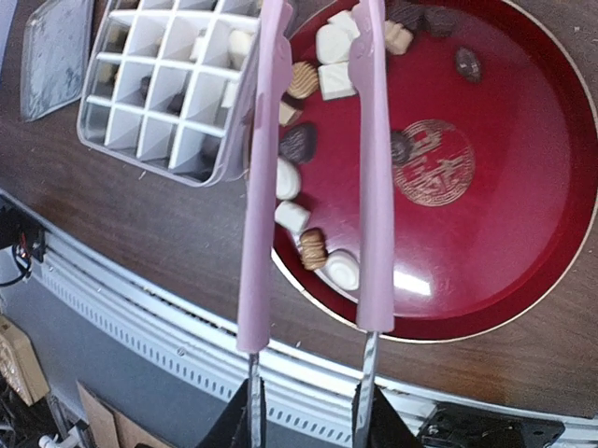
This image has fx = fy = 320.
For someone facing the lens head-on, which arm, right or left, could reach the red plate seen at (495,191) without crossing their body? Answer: left
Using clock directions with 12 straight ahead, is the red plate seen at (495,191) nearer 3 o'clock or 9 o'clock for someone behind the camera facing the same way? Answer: 3 o'clock
